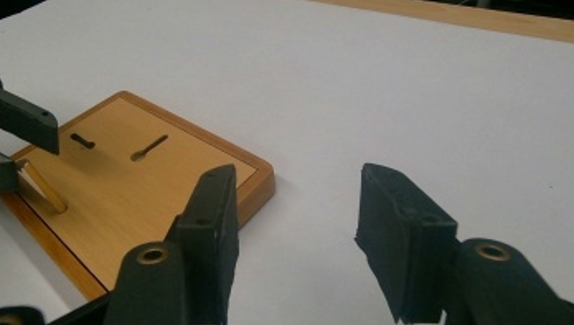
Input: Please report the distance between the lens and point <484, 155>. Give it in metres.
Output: 0.240
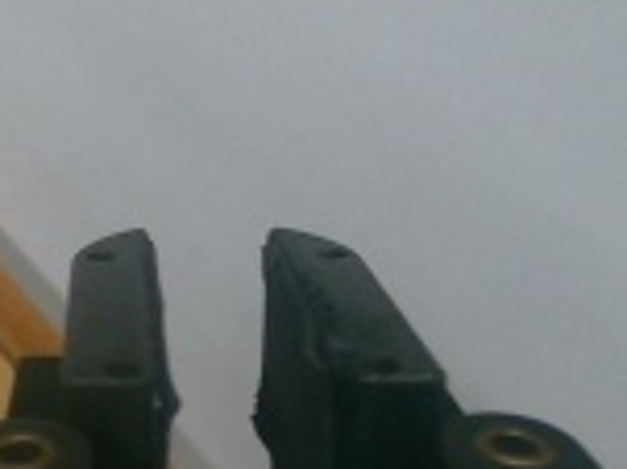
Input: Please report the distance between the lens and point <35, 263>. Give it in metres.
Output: 0.179
